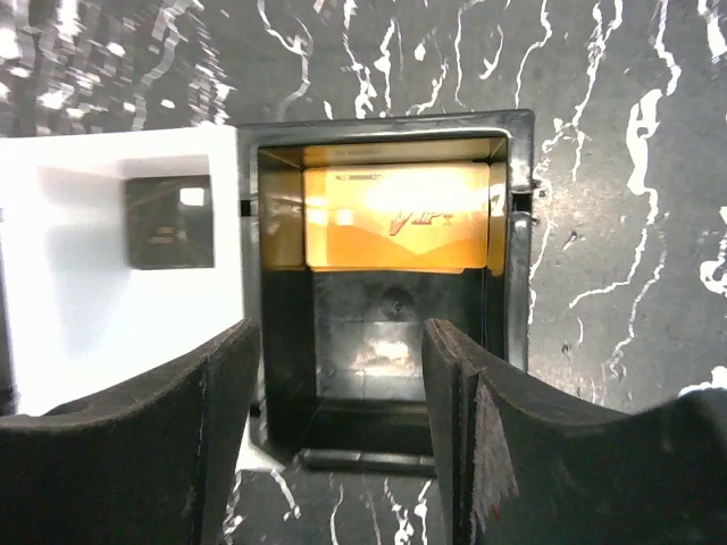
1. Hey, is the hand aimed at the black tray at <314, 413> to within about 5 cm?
No
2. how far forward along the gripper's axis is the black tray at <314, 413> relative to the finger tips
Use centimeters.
~2.5 cm
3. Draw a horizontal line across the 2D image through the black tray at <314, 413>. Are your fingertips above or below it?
Above
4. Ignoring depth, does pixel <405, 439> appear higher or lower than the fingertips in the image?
Lower
